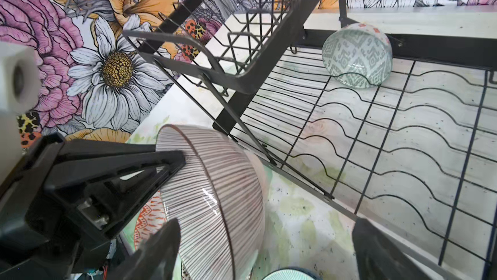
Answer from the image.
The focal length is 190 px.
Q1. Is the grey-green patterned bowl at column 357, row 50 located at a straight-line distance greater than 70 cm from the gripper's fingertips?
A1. Nope.

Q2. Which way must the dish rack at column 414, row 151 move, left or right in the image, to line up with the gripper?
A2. Left.

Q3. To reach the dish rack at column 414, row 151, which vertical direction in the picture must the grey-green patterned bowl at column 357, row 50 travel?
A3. Down.

